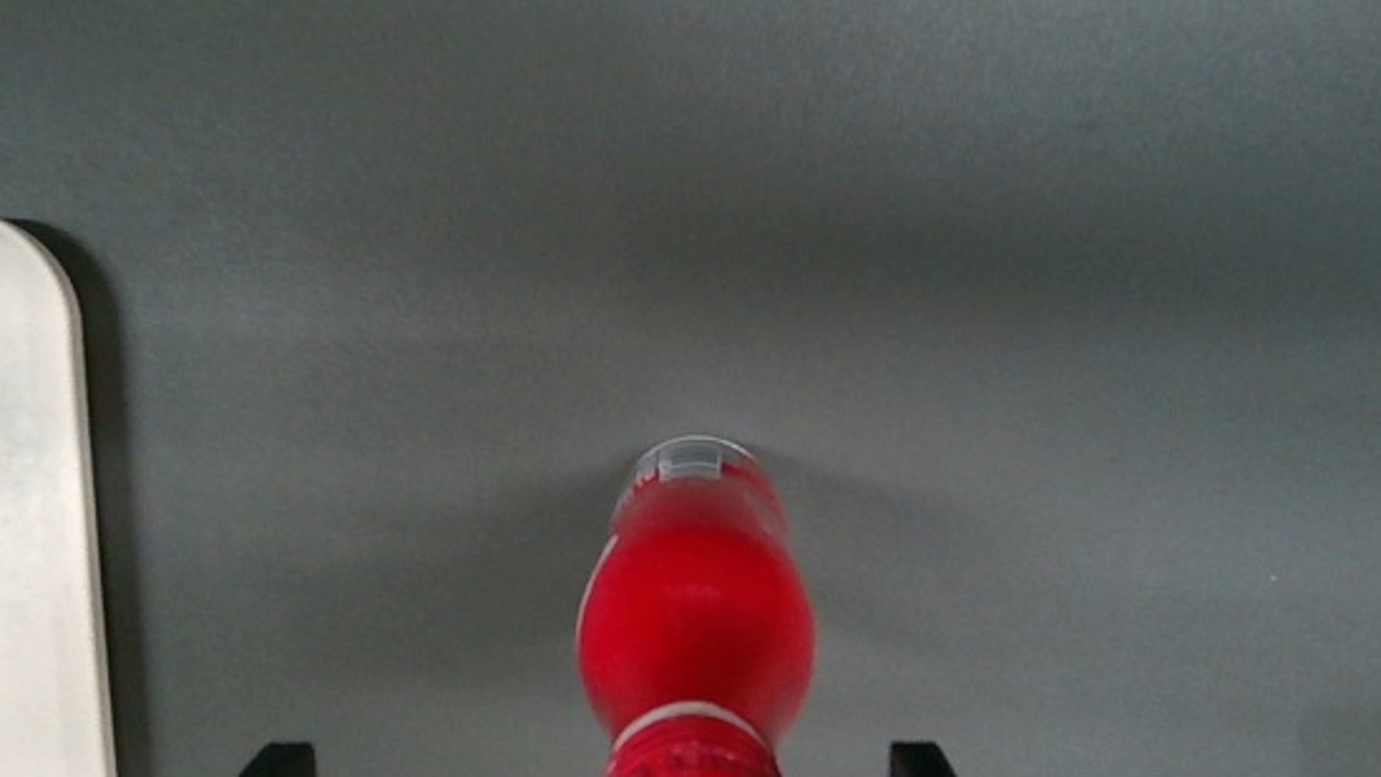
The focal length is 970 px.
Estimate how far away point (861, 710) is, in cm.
31.7
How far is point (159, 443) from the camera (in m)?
0.31
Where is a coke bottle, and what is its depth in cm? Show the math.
Location: (695, 639)
Edges: (587, 687), (806, 687)
Size in pixels = 806 - 587 = 219 px
Actual size: about 4.0 cm
Distance = focal length * actual size / size in pixels = 970 * 4.0 / 219 = 17.7 cm
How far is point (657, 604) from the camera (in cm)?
17.1
